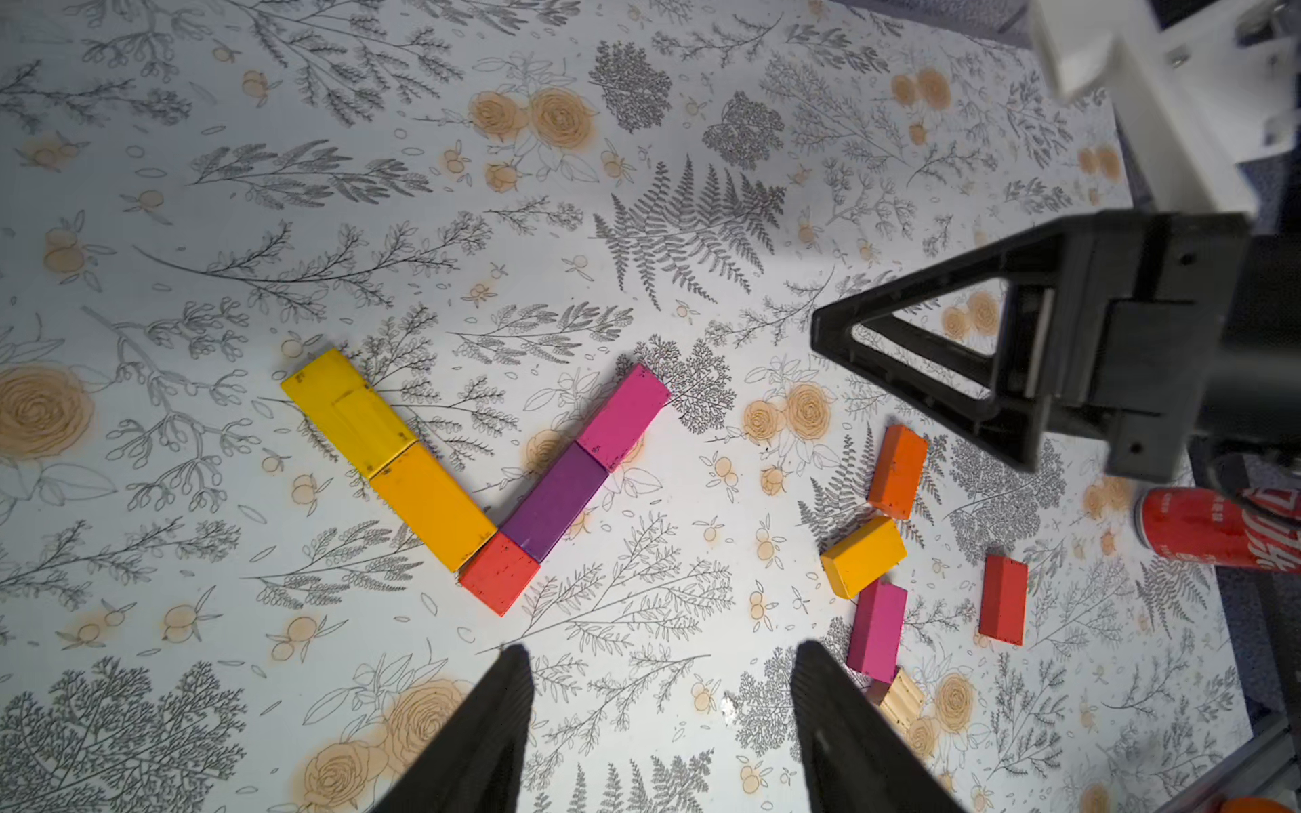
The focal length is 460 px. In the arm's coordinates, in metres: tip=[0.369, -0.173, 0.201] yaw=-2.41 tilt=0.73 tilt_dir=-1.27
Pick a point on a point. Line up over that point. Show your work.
Point: at (499, 574)
Spot straight below the gripper: (549, 559)
Offset right in the image ≈ -0.026 m
Offset up in the image ≈ -0.005 m
Image right, in the arm's axes = (cos(yaw), sin(yaw)) = (cos(-2.41), sin(-2.41)) = (-0.744, -0.668)
Image up, in the arm's axes = (-sin(yaw), cos(yaw)) = (0.668, -0.744)
Move = offset right · image right + offset up · image up = -0.026 · (-0.744, -0.668) + (-0.005) · (0.668, -0.744) = (0.016, 0.021) m
New position = tip + move = (0.369, -0.173) + (0.016, 0.021) = (0.385, -0.152) m
Length of the move = √(0.016² + 0.021²) = 0.026 m
Lined up already (within 0.02 m)? 0.026 ≥ 0.02, so no
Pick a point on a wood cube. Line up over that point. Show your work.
Wood cube: at (902, 700)
Spot straight below the gripper: (549, 559)
Offset right in the image ≈ 0.243 m
Offset up in the image ≈ -0.100 m
Image right, in the arm's axes = (cos(yaw), sin(yaw)) = (cos(-2.41), sin(-2.41)) = (-0.744, -0.668)
Image up, in the arm's axes = (-sin(yaw), cos(yaw)) = (0.668, -0.744)
Move = offset right · image right + offset up · image up = 0.243 · (-0.744, -0.668) + (-0.100) · (0.668, -0.744) = (-0.248, -0.088) m
New position = tip + move = (0.369, -0.173) + (-0.248, -0.088) = (0.121, -0.261) m
Length of the move = √((-0.248)² + (-0.088)²) = 0.263 m
Lined up already (within 0.02 m)? 0.263 ≥ 0.02, so no
